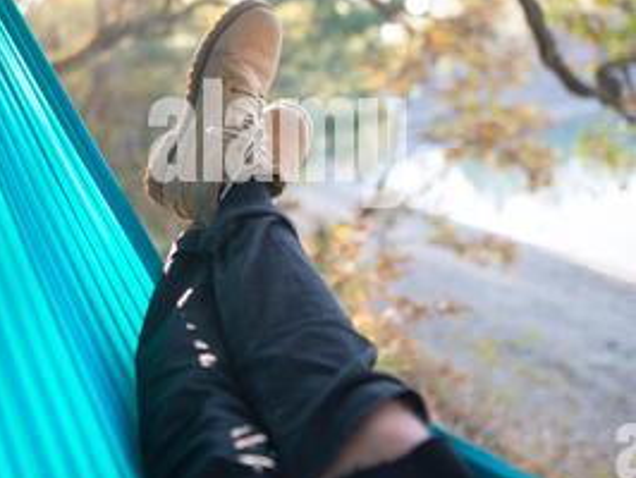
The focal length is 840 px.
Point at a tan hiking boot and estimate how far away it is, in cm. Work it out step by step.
Pixel: (230, 120)
Endpoints: (194, 223), (268, 5)
Span in the image = sqrt((268 - 194)**2 + (223 - 5)**2) = 230 px
Physical span ~ 26.0 cm
Depth = focal length * physical span / span in the image = 840 * 26.0 / 230 = 95.0 cm
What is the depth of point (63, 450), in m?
0.608
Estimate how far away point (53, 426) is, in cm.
62.1
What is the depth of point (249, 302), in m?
0.655
